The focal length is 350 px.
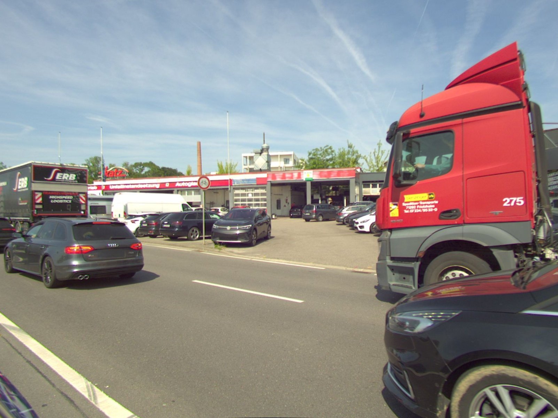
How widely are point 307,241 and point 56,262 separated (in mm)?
11490

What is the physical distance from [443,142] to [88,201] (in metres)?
17.4

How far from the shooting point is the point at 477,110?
514cm

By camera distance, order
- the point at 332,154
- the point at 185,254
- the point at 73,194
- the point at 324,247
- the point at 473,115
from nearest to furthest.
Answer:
the point at 473,115 → the point at 185,254 → the point at 324,247 → the point at 73,194 → the point at 332,154

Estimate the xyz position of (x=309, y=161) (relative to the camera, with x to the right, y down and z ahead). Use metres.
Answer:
(4.99, -7.68, 57.97)

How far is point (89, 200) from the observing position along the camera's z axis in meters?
17.6

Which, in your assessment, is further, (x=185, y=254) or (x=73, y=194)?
(x=73, y=194)

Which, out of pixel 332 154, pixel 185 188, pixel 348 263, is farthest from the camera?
pixel 332 154

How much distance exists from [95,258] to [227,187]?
34.3 m

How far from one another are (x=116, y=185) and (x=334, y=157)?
34.4 metres

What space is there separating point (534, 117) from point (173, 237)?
1528 centimetres

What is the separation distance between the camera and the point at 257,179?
128ft

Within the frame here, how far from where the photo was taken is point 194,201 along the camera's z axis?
4194 centimetres

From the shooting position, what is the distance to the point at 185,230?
16.7 metres

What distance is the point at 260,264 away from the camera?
35.5ft

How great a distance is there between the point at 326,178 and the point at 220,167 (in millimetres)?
30762

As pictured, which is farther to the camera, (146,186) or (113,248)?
(146,186)

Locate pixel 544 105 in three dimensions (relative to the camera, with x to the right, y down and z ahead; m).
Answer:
(3.44, -1.31, 4.56)

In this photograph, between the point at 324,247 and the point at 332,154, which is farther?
the point at 332,154

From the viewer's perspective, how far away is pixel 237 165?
63507 mm

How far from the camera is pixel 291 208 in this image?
41975 mm

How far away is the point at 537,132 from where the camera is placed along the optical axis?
463cm

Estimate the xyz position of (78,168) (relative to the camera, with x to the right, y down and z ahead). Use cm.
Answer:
(-1002, -197, 1724)
